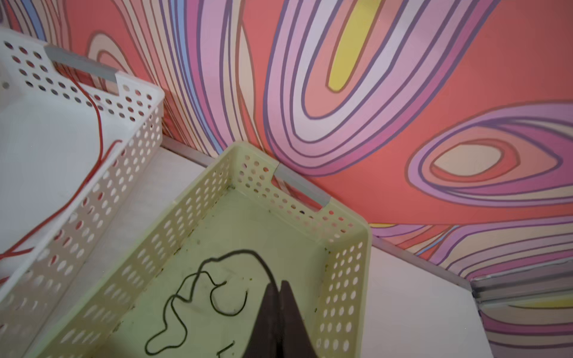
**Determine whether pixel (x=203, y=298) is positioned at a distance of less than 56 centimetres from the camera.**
yes

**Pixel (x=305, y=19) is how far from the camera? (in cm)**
roughly 20.5 centimetres

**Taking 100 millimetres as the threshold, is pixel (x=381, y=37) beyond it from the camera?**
yes

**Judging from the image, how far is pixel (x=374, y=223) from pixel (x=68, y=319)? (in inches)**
roughly 15.8 inches

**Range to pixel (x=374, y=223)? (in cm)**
roughly 37.5 centimetres

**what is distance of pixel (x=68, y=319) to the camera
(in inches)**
roughly 5.1 inches

